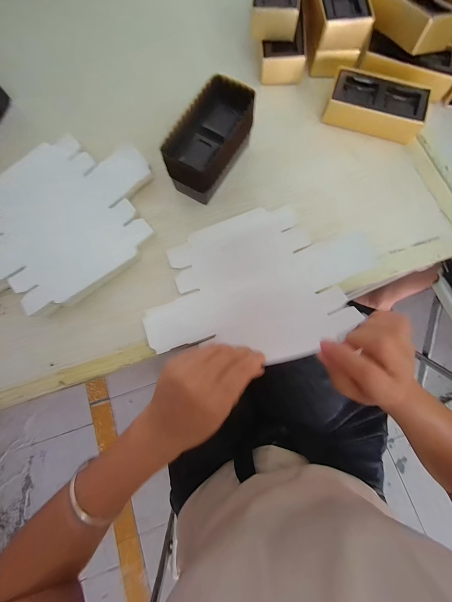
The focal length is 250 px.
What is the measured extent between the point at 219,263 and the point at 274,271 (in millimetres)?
68

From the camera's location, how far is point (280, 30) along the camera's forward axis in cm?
31.5

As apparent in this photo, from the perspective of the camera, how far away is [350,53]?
32.6cm

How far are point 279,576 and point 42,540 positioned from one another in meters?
0.21

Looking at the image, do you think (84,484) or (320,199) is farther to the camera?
(320,199)

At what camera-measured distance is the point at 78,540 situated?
23.5 cm

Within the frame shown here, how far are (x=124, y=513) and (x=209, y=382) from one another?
0.98 m

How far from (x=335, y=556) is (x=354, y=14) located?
559 millimetres

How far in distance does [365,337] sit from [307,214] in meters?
0.17

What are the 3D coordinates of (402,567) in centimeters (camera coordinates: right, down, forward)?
(12.9, 19.5, 18.5)

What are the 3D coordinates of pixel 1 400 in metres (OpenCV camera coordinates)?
(-0.239, 0.106, 0.268)

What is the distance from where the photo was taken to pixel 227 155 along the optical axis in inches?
11.44

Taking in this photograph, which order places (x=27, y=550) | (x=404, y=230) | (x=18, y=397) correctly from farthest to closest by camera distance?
(x=404, y=230) → (x=18, y=397) → (x=27, y=550)

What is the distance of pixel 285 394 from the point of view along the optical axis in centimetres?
39.2

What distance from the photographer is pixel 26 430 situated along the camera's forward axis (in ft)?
3.13

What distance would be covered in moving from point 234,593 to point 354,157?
1.485 feet

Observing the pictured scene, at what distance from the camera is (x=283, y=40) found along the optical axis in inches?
12.74

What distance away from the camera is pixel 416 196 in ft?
1.01

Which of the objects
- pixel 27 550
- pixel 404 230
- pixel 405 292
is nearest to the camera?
pixel 27 550

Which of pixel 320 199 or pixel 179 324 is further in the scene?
pixel 320 199

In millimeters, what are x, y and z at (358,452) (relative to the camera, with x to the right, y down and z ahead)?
(201, 229, 381)

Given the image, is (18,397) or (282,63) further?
(282,63)

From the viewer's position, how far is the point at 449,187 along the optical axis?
0.31 meters
